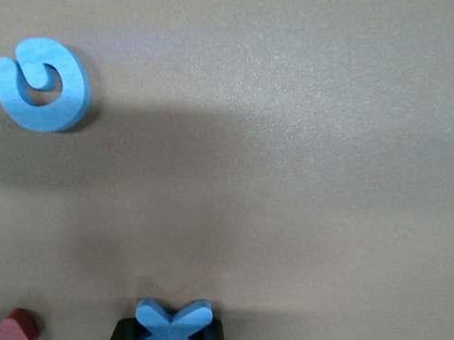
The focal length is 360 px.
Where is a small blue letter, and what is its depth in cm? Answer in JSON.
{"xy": [38, 54], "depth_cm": 12.4}
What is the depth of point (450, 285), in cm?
15.1
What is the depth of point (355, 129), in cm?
13.7
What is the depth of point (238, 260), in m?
0.148
